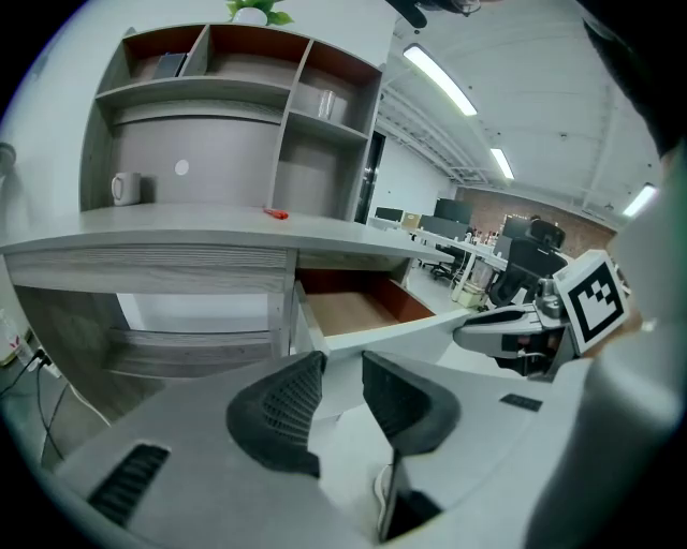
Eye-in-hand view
<question>Point [440, 169] vs point [318, 132]: is the first one nearer the camera? Format: JSON</question>
<answer>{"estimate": false}</answer>
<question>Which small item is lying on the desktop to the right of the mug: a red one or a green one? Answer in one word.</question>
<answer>Red</answer>
<question>Which one is more distant from the lens: the drawer at [359, 310] or point [392, 168]? Format: JSON</question>
<answer>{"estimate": "point [392, 168]"}</answer>
<question>Depth check: which is nearer the camera, point [383, 145] or point [377, 317]? Format: JSON</question>
<answer>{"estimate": "point [377, 317]"}</answer>
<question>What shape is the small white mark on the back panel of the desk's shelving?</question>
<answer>It is round, like a disc.</answer>
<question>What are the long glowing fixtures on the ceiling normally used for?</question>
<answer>They are used to light up the room.</answer>
<question>how far is it point [377, 317] to point [473, 168]
Give it in feet. Round it. Format: JSON</question>
<answer>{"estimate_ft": 16}</answer>
